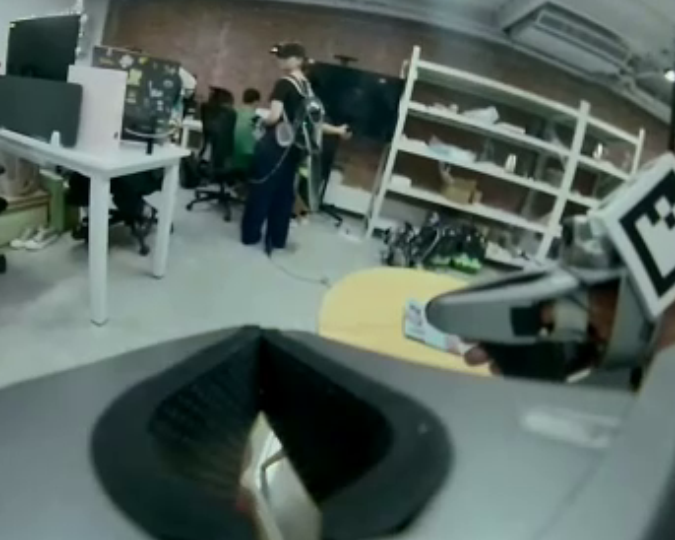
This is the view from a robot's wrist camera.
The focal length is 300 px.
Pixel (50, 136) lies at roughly 0.7 metres from the camera.
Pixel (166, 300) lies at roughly 1.4 metres from the camera.
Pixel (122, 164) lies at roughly 0.8 metres from the camera.
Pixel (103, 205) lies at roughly 0.8 metres from the camera.
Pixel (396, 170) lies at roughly 3.4 metres from the camera.
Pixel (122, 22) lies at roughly 2.5 metres from the camera.
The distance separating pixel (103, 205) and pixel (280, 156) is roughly 1.4 metres.
